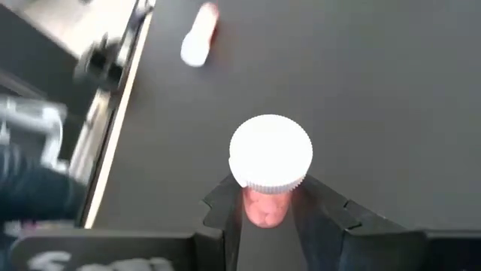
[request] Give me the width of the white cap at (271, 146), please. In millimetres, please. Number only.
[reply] 28
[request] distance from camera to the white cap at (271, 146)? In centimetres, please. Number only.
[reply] 8.6
